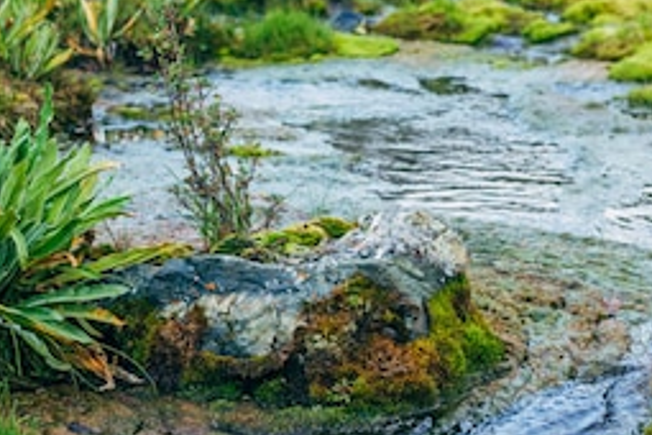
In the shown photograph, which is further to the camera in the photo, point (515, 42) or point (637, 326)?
point (515, 42)

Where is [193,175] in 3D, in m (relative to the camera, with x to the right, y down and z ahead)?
(-0.68, -0.22, 8.02)

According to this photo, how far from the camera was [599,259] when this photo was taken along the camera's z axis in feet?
30.2

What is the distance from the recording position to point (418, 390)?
23.8 feet

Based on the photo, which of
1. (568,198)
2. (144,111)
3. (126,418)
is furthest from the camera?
(144,111)

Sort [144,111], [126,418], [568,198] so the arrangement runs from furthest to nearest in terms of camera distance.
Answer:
[144,111], [568,198], [126,418]

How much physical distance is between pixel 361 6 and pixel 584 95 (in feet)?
13.8

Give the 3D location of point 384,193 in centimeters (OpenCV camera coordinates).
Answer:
(39, -17, 1056)

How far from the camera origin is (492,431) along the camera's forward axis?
275 inches

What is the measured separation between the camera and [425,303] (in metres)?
7.47

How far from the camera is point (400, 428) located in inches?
277

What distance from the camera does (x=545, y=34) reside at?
52.2ft

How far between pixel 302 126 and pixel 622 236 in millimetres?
3598

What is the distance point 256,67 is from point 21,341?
7.92 meters

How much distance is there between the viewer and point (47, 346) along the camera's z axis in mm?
7183

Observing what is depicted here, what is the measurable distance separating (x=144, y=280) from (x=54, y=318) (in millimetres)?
557

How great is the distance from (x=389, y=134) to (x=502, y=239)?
2937mm

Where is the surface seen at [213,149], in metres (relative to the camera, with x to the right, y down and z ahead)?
(-0.58, -0.35, 7.99)

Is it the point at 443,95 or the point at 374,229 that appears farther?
the point at 443,95

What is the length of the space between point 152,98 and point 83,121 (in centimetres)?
132

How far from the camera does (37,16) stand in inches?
502

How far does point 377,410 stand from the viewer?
7.16 m

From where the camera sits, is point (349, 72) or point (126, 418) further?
point (349, 72)
